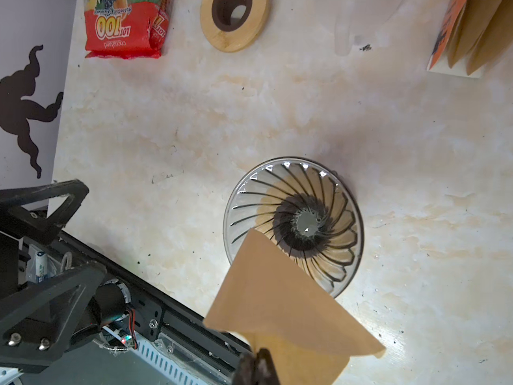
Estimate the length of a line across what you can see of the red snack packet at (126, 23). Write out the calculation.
Real size ≈ 13.7 cm
Edge pixels: (85, 23), (168, 23)
Apparent size = 168 - 85 = 83 px
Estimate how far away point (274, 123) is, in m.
0.367
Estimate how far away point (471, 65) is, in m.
0.273
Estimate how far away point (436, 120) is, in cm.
29.6
